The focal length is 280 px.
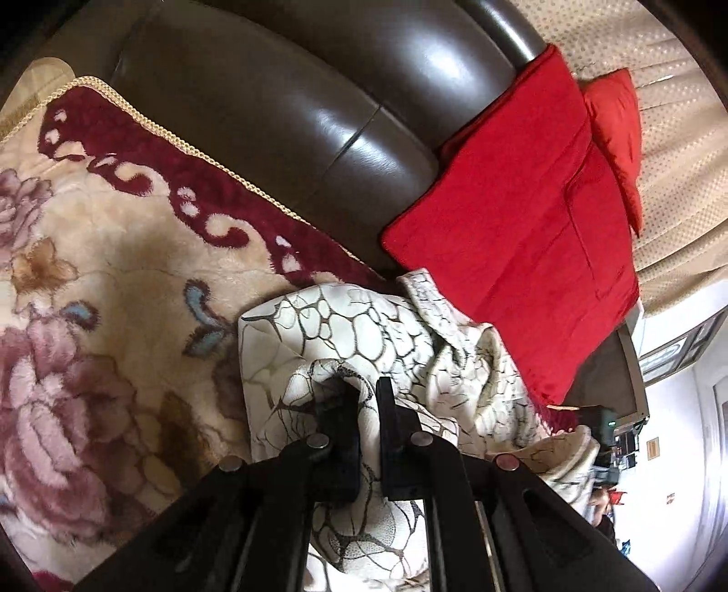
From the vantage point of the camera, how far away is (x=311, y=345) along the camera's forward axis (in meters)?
0.167

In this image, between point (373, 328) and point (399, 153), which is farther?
point (399, 153)

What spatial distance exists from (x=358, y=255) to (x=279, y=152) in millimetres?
157

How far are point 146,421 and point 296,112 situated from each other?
12.12 inches

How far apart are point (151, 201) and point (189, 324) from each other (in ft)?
0.358

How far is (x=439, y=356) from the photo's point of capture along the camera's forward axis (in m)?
0.240

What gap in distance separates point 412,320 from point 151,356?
198 millimetres

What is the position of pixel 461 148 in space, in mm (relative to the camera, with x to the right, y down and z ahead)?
(127, -214, 303)

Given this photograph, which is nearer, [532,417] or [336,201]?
[336,201]

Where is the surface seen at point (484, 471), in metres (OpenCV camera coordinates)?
(0.035, 0.045, 0.065)

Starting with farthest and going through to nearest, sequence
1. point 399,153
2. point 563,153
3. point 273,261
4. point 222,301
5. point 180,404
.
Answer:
point 563,153 > point 399,153 > point 273,261 > point 222,301 > point 180,404

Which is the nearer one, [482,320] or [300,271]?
[300,271]

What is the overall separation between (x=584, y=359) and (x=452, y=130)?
2.732 feet

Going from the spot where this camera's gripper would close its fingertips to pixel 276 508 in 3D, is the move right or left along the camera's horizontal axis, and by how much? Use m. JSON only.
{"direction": "left", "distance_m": 0.019}

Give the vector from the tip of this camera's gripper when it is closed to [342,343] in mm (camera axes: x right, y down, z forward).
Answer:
(-13, -16, 49)

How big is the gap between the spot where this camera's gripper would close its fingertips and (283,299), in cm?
8.4

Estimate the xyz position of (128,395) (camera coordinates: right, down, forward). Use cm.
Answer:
(-13.2, 4.6, 11.1)

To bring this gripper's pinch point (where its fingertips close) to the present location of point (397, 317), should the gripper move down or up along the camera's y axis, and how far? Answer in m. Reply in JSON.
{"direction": "up", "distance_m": 0.032}

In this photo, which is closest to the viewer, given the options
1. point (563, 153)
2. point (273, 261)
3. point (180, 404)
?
point (180, 404)

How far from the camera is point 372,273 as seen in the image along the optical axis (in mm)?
313

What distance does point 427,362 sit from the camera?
0.764 ft

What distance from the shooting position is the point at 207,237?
0.622 feet

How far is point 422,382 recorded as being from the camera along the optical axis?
0.224 m

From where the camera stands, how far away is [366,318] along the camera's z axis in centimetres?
19.9

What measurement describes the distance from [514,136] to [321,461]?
450 mm

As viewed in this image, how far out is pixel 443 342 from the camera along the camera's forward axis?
25.6 cm

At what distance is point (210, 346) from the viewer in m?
0.161
